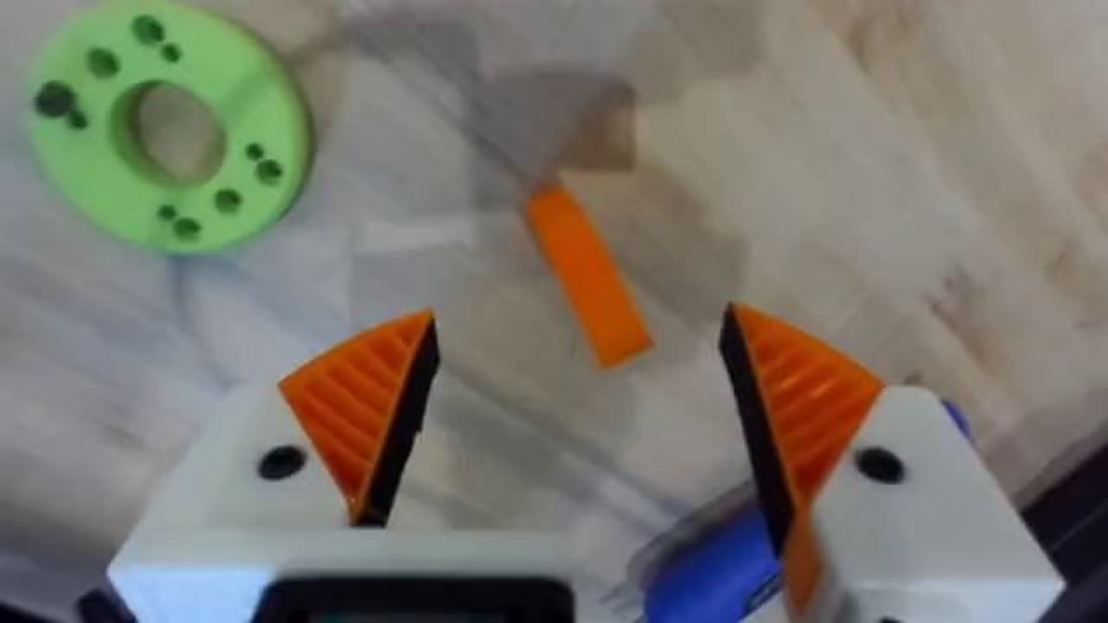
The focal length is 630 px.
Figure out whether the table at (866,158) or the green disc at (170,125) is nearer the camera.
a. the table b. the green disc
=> b. the green disc
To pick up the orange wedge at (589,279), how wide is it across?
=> 1.9 cm
